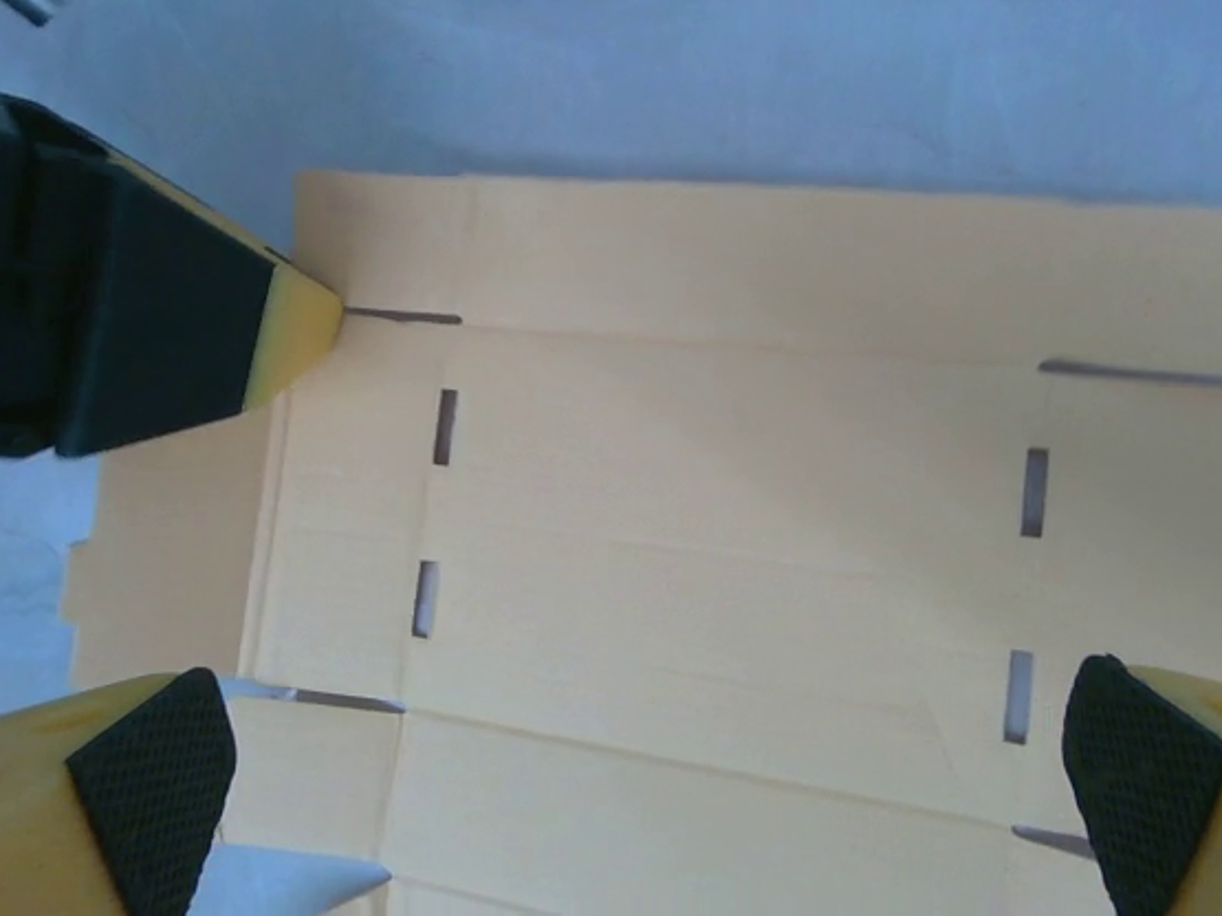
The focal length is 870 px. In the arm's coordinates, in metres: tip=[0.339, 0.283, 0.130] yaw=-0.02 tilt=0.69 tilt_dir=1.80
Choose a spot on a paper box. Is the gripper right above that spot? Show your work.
Paper box: pixel (690, 492)
Where the gripper would land: (743, 636)
Gap right in the image ≈ -0.012 m
Gap up in the image ≈ 0.035 m
Image right, in the arm's axes = (cos(yaw), sin(yaw)) = (cos(-0.02), sin(-0.02)) = (1.000, -0.020)
Image up, in the arm's axes = (-sin(yaw), cos(yaw)) = (0.020, 1.000)
Move = gap right × image right + gap up × image up = -0.012 × (1.000, -0.020) + 0.035 × (0.020, 1.000) = (-0.011, 0.035) m
Goal = tip + move = (0.339, 0.283) + (-0.011, 0.035) = (0.328, 0.318) m
Distance to move = √((-0.011)² + 0.035²) = 0.037 m
Lined up (within 0.02 m)? 0.037 ≥ 0.02, so no
